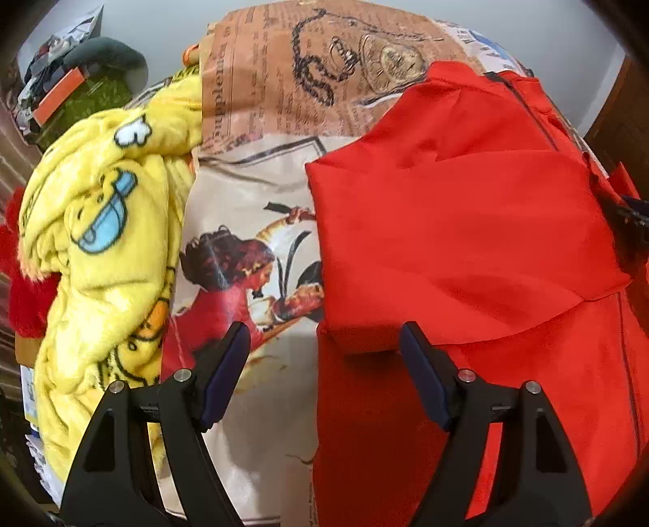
**Question:** Tell me: pixel (499, 286) or pixel (385, 213), which is nearer the camera?
**Answer:** Pixel (499, 286)

**Question:** Where along the depth axis is pixel (518, 274), counting from the camera? Roughly is fine.
**Answer:** 0.13 m

**Question:** How far into the scene is pixel (238, 331), counting from the camera? Roughly is fine.
**Answer:** 0.10 m

**Question:** Which is closest to the camera between pixel (222, 92) and pixel (241, 420)?
**Answer:** Pixel (241, 420)

**Question:** Looking at this photo, what's the depth of pixel (215, 95)? Roughly is fine.
**Answer:** 0.21 m

**Question:** Please determine how far apart pixel (215, 95) and pixel (222, 92) are. Roughly is fine.
**Answer:** 0.01 m

